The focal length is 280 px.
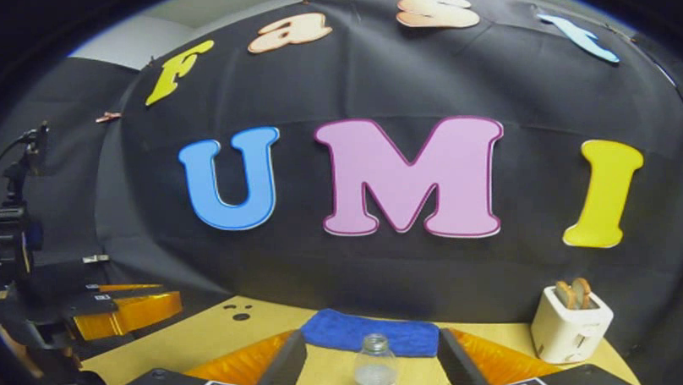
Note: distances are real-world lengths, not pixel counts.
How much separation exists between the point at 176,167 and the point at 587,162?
115.3cm

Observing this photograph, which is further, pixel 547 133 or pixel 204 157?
pixel 204 157

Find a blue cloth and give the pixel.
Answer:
[364, 327]

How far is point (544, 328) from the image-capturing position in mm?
444

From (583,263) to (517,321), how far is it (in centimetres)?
25.2

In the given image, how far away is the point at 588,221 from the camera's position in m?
0.472

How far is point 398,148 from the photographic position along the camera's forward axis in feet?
1.990

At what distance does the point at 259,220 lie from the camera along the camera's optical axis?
28.08 inches

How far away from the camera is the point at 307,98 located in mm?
670

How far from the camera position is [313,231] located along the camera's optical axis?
0.677 metres

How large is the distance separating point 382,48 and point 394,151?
0.320 meters

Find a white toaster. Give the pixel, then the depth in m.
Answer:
(572, 326), 0.351 m

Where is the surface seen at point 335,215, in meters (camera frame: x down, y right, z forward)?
(0.059, -0.014, 0.651)

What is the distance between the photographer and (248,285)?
2.481 feet

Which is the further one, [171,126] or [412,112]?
[171,126]

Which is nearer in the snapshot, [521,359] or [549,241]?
[521,359]

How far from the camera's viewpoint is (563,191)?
49.4cm

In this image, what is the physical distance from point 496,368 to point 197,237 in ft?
2.896

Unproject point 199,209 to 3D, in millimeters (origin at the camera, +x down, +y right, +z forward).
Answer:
(35, -429, 773)
